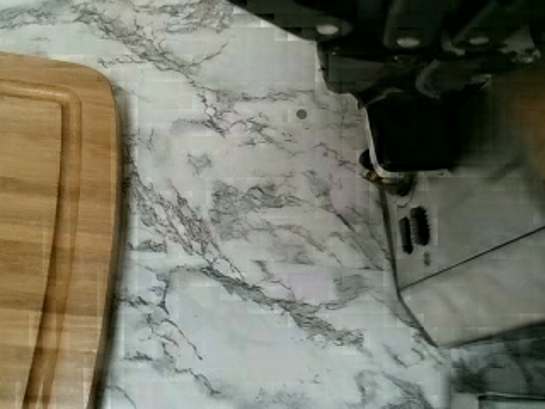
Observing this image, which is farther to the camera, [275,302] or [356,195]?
[356,195]

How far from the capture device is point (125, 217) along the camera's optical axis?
0.266m

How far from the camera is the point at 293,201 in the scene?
0.916 ft

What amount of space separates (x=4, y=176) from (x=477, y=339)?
21.9cm

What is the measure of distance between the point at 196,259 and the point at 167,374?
0.179 feet

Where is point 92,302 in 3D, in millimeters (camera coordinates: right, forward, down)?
(-79, 234, 43)

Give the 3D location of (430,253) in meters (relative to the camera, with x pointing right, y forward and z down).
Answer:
(0.063, 0.210, 0.020)

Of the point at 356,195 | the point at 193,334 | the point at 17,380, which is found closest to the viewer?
the point at 17,380

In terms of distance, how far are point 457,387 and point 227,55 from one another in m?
0.216

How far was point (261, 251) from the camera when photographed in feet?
0.881

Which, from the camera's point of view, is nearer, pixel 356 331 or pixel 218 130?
pixel 356 331

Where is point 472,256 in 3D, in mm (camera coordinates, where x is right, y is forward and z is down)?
(68, 178, 18)

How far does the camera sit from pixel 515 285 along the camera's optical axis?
16.3cm

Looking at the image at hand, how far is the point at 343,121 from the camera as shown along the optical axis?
297mm

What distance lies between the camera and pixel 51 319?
230 mm

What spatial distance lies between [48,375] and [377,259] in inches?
6.38

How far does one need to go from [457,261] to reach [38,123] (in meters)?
0.200

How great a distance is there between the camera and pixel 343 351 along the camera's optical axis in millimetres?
257

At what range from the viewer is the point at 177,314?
0.834 feet

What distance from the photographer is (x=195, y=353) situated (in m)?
0.249

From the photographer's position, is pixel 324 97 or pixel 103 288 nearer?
pixel 103 288

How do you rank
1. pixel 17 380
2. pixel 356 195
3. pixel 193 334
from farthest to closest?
1. pixel 356 195
2. pixel 193 334
3. pixel 17 380
